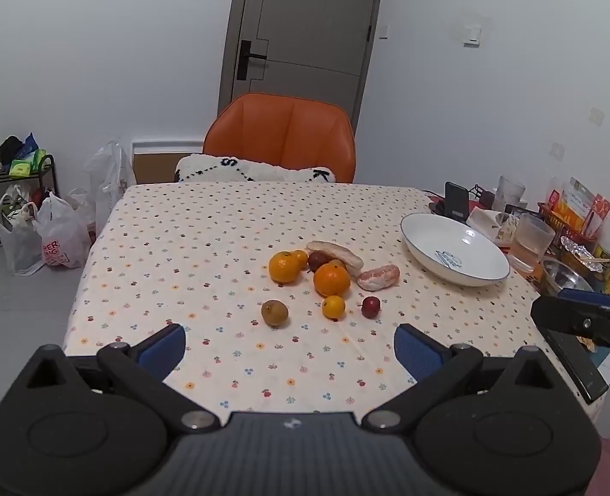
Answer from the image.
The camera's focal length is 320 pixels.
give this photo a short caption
a robot gripper faces a table with a patterned cloth and some fruit in the middle.
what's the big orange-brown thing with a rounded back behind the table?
a chair
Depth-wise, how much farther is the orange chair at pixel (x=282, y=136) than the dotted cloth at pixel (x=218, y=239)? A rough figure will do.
approximately 21 inches
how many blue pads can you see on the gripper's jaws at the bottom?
there are two blue pads.
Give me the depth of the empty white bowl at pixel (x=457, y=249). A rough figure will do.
approximately 21 inches
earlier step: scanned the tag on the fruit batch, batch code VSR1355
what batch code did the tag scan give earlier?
VSR1355
